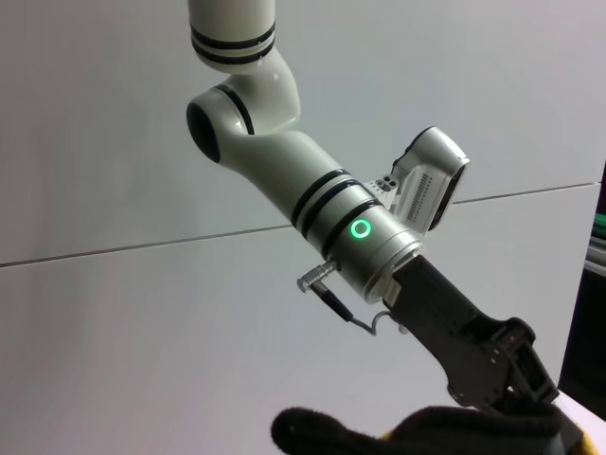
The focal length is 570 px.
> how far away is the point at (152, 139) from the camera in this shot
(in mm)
593
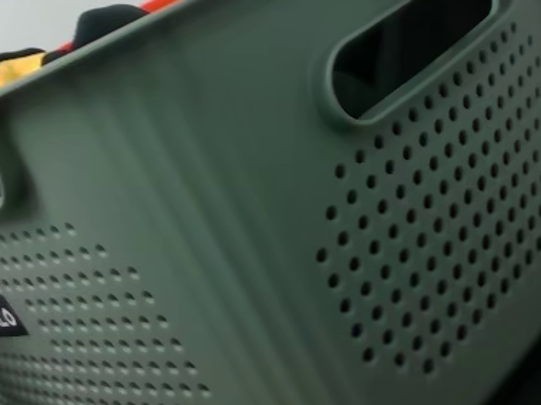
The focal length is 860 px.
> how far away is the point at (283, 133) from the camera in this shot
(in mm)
276
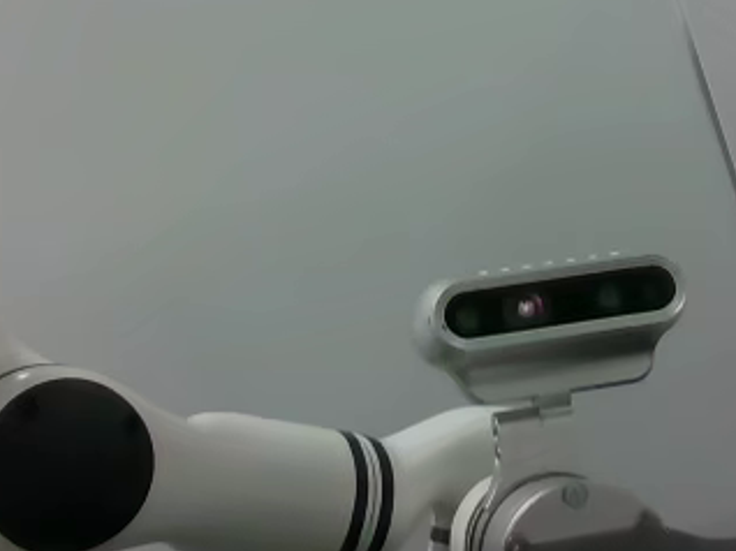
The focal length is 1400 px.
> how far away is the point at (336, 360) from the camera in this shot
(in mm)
725
